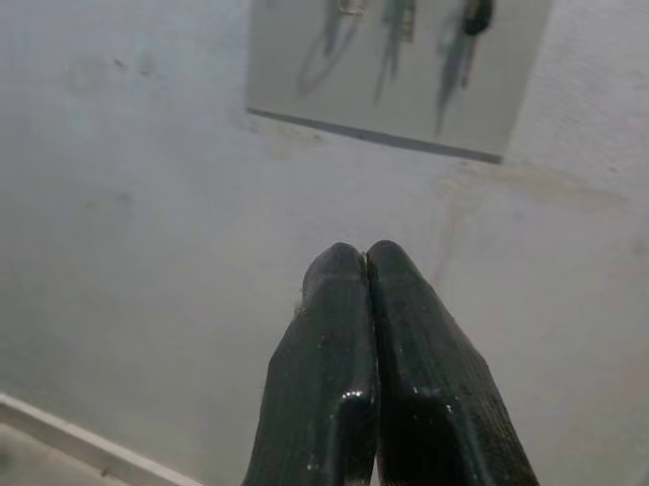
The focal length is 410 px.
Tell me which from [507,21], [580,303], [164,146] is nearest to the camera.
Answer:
[507,21]

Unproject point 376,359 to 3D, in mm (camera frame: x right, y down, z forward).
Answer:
(8, 18, 63)

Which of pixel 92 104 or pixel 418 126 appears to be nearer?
pixel 418 126

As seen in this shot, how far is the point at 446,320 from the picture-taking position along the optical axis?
0.226ft

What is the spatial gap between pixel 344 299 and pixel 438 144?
1.341 ft

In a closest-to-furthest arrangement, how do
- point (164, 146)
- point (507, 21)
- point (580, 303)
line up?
point (507, 21)
point (580, 303)
point (164, 146)

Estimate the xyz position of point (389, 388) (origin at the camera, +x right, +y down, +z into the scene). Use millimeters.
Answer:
(10, 22, 61)

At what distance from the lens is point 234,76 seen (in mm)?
496

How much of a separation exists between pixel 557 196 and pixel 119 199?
1.966 feet

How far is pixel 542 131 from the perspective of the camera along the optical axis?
0.409 m

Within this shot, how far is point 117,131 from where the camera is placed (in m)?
0.590

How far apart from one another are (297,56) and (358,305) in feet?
1.459

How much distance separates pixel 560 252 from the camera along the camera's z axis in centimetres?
45.0

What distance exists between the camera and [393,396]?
60mm

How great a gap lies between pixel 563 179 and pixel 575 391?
0.269m

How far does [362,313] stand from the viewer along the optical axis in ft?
0.226

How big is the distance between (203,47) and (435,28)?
0.274 meters

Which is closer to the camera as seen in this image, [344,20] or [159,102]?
[344,20]

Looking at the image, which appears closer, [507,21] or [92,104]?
[507,21]

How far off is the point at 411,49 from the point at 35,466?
45.28 inches

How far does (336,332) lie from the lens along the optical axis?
2.52 inches

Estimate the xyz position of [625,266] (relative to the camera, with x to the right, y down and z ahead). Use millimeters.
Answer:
(318, 27, 435)

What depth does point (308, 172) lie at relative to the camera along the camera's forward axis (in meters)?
0.510
